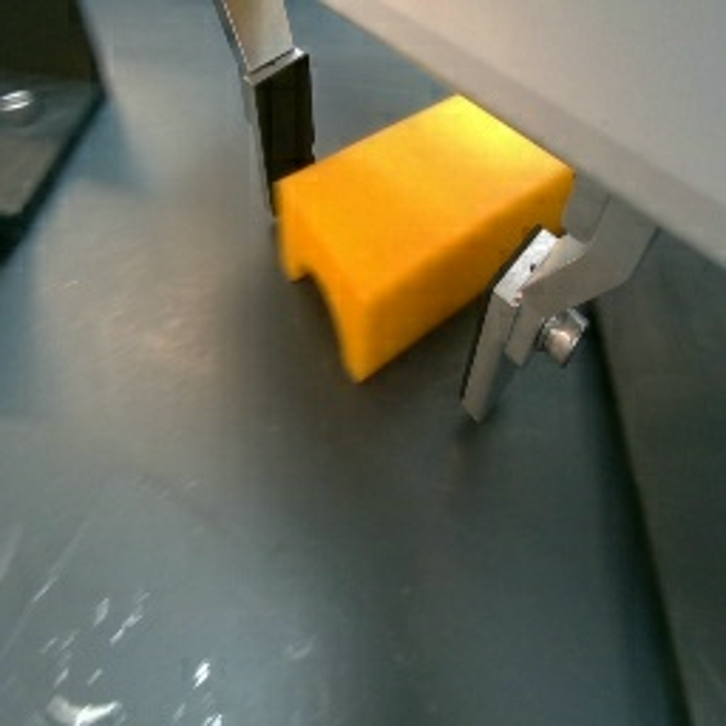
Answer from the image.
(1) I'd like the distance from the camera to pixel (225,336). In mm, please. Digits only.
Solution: 145
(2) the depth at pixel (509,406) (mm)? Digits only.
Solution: 137
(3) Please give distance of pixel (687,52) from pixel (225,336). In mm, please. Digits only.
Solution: 126
